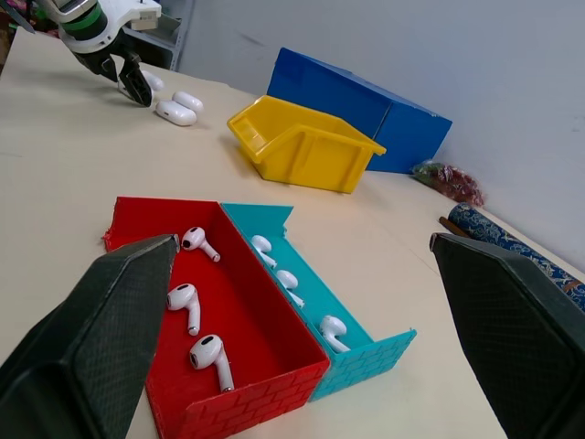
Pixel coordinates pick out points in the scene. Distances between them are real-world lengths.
The spot at pixel (446, 207) lies at a distance from the spot at pixel (132, 341) of about 27.2 inches.
Ranking the spot at pixel (560, 266) and the spot at pixel (335, 367) by depth, the farther comes out as the spot at pixel (560, 266).
In the depth comparison of the spot at pixel (316, 334) and the spot at pixel (99, 253), the closer one is the spot at pixel (316, 334).
Measured from the camera, the spot at pixel (132, 341) is 2.8 inches away.
Measured from the camera, the spot at pixel (436, 221) is 22.4 inches away.
From where the picture was taken, the spot at pixel (446, 207) is about 26.6 inches away.
Taking depth into account, the spot at pixel (316, 334) and the spot at pixel (335, 367) are 0.7 inches apart.
